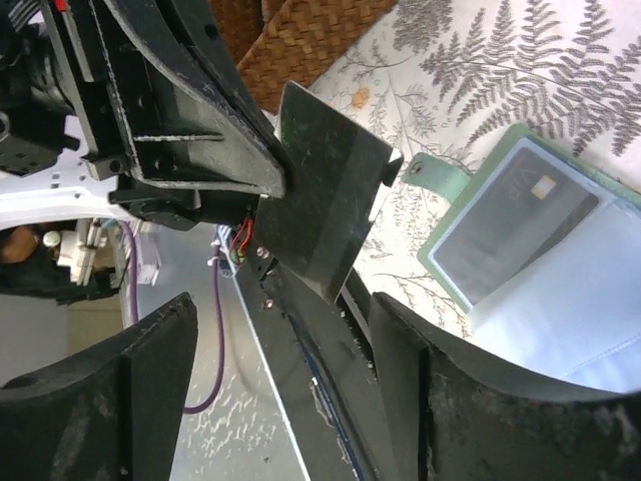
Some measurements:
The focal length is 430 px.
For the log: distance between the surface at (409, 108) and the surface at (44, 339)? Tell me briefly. The surface at (409, 108) and the surface at (44, 339) are 232.8 centimetres apart.
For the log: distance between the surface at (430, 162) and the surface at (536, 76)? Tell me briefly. The surface at (430, 162) and the surface at (536, 76) are 7.5 centimetres apart.
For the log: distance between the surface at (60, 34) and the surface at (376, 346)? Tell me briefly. The surface at (60, 34) and the surface at (376, 346) are 18.1 centimetres apart.
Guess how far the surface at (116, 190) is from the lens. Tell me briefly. The camera is separated from the surface at (116, 190) by 40.5 centimetres.
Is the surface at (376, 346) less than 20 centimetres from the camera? Yes
